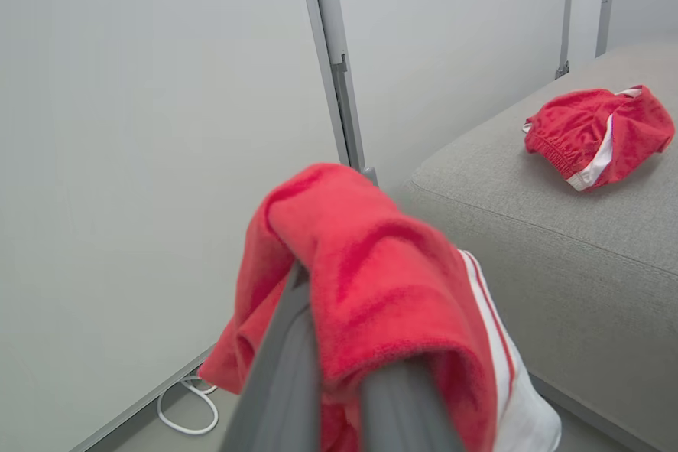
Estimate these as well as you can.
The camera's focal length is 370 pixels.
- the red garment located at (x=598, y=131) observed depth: 16.7in
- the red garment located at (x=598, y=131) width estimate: 5.6in
